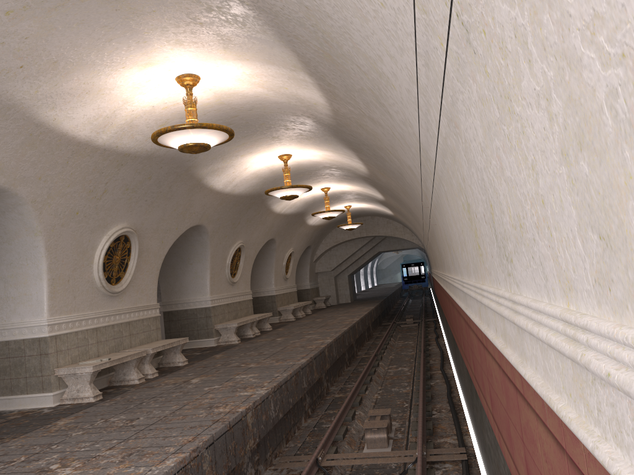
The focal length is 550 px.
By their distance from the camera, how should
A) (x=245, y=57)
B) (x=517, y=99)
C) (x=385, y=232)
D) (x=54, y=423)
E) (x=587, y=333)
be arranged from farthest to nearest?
(x=385, y=232), (x=54, y=423), (x=245, y=57), (x=517, y=99), (x=587, y=333)

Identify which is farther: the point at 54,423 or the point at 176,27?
the point at 54,423

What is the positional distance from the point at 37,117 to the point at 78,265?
9.50 ft

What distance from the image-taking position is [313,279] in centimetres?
2642

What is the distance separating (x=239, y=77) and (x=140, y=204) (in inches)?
146

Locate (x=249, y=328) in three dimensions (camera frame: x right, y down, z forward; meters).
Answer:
(-1.82, 2.46, 14.87)

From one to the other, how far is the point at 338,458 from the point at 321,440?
1.18 meters

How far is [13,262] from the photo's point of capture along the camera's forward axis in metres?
7.77

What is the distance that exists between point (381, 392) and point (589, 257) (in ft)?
36.3

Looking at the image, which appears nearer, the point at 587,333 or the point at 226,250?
the point at 587,333

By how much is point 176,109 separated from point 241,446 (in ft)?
15.0

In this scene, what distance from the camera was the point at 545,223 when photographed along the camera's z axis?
118 cm

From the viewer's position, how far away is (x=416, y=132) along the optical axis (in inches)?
149

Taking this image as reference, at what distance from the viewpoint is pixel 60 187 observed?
745 cm

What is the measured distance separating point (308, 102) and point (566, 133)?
664 centimetres

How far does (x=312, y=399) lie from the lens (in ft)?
33.2

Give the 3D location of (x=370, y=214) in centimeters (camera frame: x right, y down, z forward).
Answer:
(239, -104, 2450)

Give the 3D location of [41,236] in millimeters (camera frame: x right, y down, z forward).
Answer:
(-3773, -13, 7511)

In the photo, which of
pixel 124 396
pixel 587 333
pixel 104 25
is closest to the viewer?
pixel 587 333

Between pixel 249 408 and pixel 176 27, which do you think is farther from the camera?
pixel 249 408

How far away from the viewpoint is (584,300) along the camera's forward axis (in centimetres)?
101

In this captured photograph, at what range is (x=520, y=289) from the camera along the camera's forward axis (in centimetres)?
170

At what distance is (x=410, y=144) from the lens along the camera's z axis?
4.66 meters
